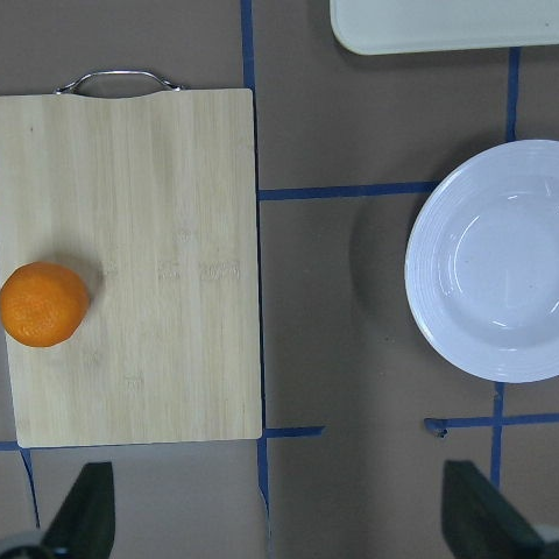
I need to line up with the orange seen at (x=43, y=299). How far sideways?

16.8 cm left

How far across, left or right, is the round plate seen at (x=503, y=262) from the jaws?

24.7 cm right

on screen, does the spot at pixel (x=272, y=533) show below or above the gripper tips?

below

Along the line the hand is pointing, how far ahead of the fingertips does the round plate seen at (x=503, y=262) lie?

36.7 cm

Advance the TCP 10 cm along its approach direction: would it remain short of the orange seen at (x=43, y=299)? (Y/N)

Y

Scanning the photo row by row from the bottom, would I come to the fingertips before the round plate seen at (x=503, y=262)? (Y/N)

Y

